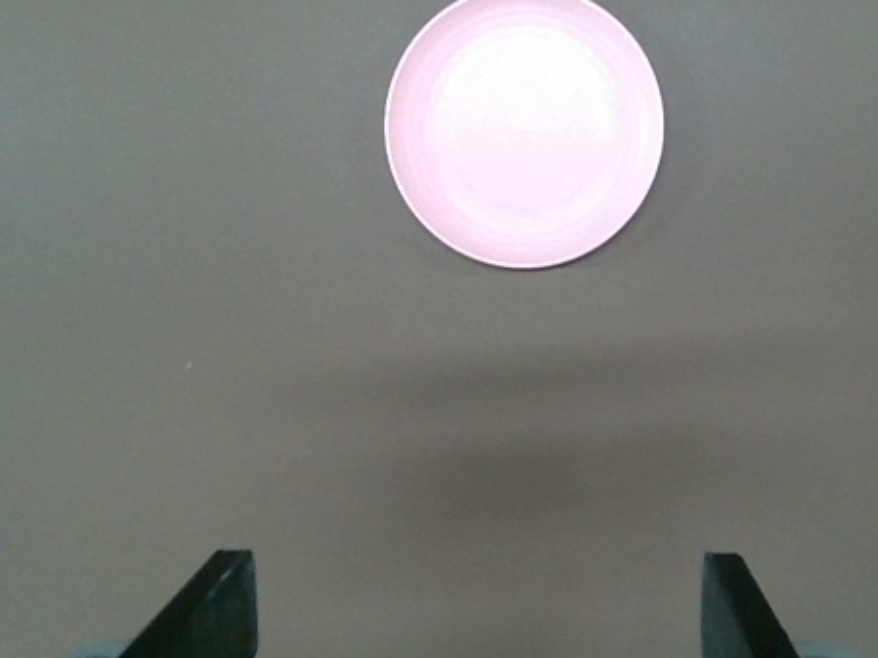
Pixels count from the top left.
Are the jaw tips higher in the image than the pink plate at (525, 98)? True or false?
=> False.
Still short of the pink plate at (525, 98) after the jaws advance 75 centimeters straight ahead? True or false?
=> False.
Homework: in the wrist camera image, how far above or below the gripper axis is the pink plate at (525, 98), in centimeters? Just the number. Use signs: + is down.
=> -16.1
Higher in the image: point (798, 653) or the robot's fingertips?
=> The robot's fingertips.
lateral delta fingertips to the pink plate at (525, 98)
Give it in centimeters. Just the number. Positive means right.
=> +0.7
